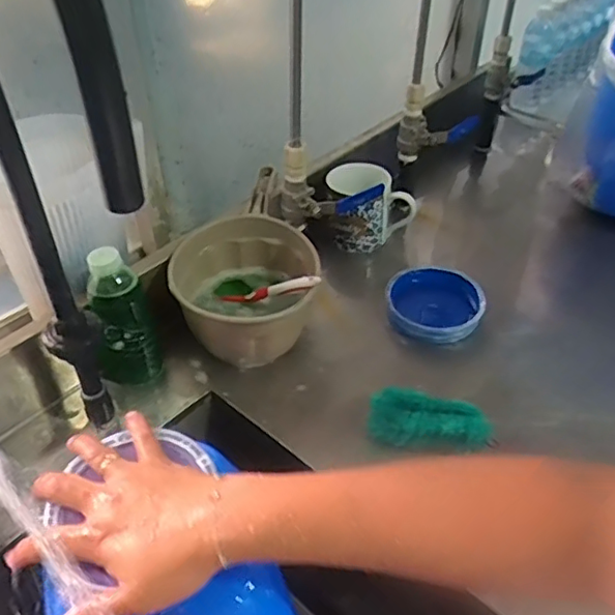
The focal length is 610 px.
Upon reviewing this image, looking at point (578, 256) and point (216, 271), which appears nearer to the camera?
point (216, 271)

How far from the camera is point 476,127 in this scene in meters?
1.09

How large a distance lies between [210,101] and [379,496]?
2.059ft

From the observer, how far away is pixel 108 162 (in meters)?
0.29

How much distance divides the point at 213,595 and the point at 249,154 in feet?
2.13

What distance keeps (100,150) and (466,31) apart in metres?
1.05

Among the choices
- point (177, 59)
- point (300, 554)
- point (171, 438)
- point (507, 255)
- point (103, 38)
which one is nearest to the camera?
point (103, 38)

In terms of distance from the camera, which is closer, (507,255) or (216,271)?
(216,271)

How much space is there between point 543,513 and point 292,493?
14.1 cm

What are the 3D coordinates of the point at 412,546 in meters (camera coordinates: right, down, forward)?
(0.060, 0.137, 0.352)

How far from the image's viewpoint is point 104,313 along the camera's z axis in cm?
64.1

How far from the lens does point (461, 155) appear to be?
1123 millimetres

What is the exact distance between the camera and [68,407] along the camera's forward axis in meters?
0.71

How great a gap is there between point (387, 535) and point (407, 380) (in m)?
0.38

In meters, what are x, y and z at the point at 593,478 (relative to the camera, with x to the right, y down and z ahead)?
(0.157, 0.094, 0.335)

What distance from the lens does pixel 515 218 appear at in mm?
1049

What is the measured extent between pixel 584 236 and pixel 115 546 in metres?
0.84

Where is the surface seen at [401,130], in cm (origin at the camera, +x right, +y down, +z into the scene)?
(13.7, -25.8, 89.4)

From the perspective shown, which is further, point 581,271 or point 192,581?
point 581,271

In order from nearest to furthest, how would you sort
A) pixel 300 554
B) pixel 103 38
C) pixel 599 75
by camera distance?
1. pixel 103 38
2. pixel 300 554
3. pixel 599 75

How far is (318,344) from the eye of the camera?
0.76 meters

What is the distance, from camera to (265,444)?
674mm

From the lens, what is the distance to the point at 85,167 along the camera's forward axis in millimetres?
621
